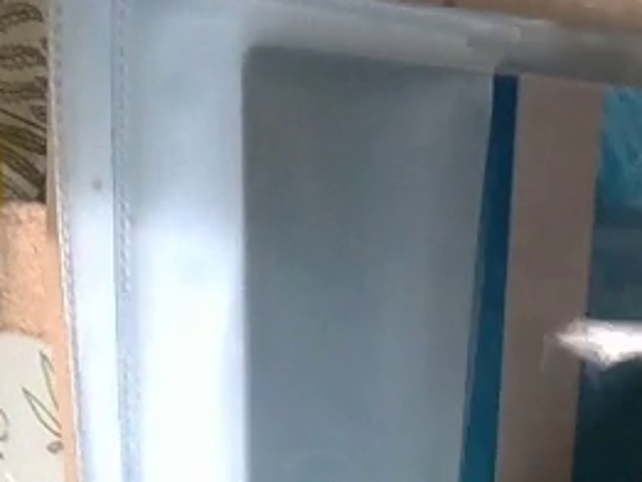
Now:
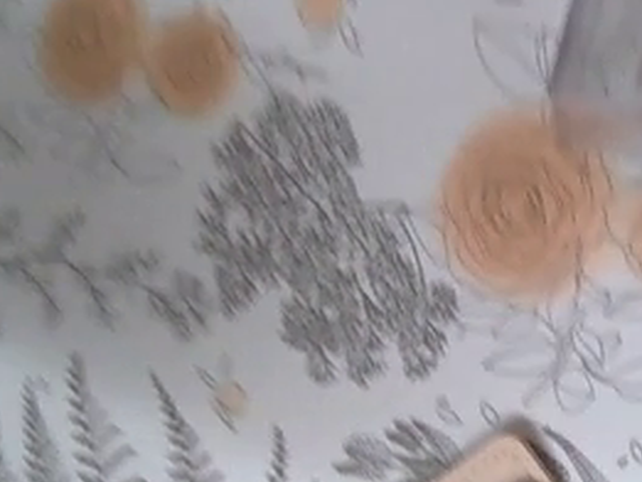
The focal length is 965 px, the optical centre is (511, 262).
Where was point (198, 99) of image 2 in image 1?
out of view
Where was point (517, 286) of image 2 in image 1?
out of view
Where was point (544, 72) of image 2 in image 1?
out of view
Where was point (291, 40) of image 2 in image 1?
out of view
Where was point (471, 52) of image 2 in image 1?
out of view
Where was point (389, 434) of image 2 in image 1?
out of view
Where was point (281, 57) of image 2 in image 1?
out of view
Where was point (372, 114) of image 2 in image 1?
out of view
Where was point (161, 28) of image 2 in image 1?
out of view
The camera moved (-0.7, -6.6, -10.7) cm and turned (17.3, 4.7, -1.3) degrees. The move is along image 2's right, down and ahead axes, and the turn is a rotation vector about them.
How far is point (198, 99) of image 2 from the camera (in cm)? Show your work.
Same point in image 1: out of view, so can't triangulate
Depth by eye ~ 25.6 cm
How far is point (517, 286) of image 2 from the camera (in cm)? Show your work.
Same point in image 1: out of view, so can't triangulate
Depth by eye ~ 21.4 cm
